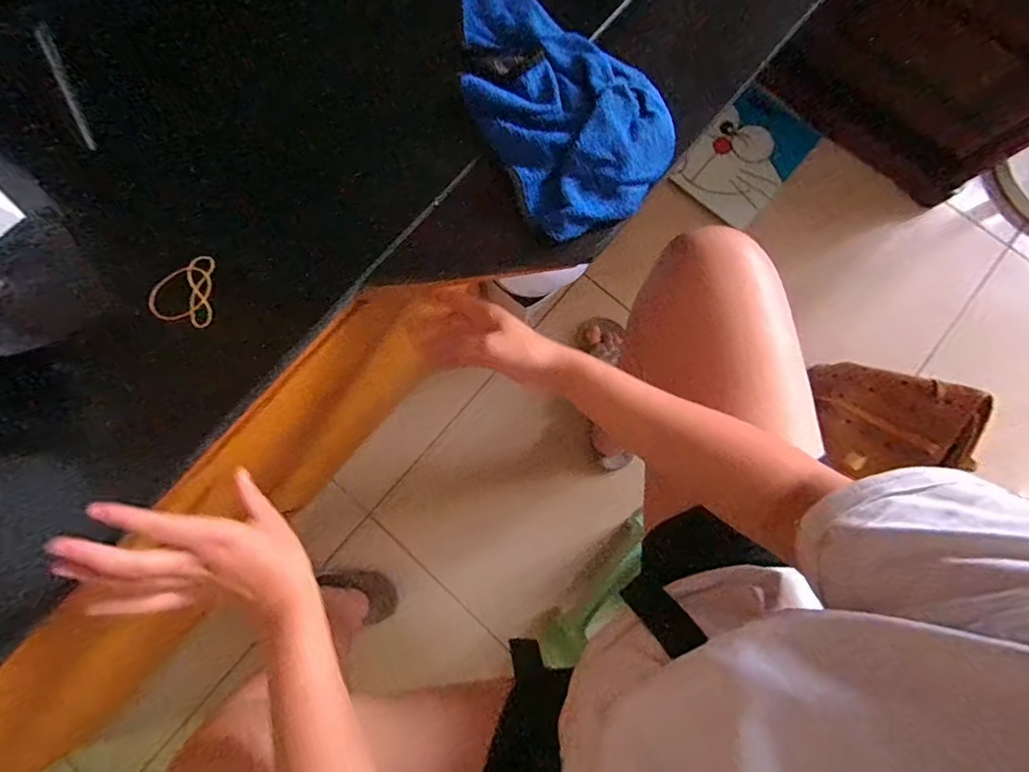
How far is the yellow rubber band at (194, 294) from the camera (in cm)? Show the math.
Opposite edges: (198, 256), (198, 329)
Physical span ≈ 6.0 cm
Span in pixels = 329 - 256 = 73 px
Focal length ≈ 520 px
Distance = focal length × physical span / span in pixels = 520 × 6.0 / 73 = 42.7 cm
